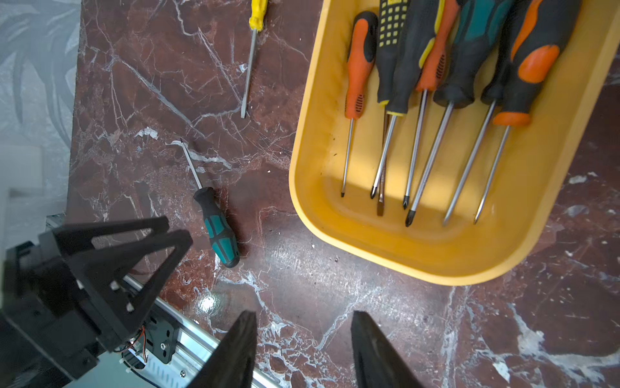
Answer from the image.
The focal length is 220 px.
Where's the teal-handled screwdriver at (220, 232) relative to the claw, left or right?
left
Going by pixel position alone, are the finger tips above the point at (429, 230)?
no
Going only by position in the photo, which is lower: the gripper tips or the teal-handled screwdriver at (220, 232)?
the gripper tips
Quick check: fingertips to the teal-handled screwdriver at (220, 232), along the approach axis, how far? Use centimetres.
roughly 15.6cm
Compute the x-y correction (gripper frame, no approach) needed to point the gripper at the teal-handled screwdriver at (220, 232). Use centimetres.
left by 10.2cm / down by 7.0cm
